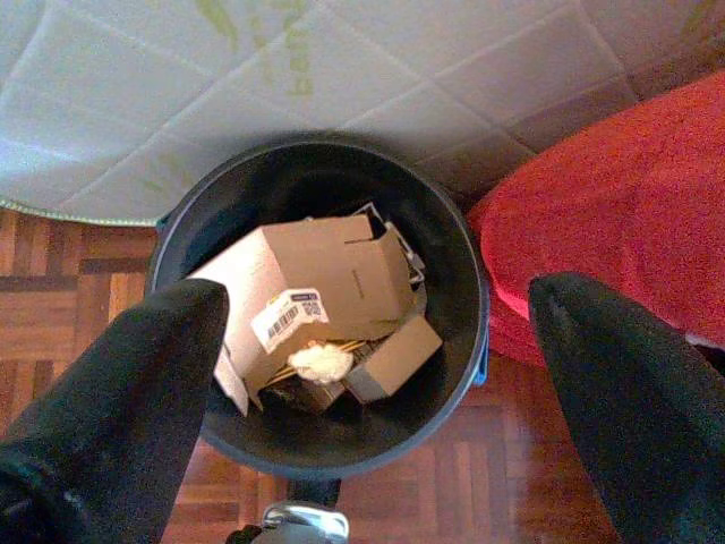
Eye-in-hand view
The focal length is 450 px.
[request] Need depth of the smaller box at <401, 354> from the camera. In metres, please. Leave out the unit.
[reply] 0.462
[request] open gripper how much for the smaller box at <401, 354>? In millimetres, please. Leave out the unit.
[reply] 43
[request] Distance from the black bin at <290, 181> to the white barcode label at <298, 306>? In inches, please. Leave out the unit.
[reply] 6.0
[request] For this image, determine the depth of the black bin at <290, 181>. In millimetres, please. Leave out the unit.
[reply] 464
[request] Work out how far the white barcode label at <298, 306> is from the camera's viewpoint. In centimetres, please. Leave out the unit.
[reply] 53.9
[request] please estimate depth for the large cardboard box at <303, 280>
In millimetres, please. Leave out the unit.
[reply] 519
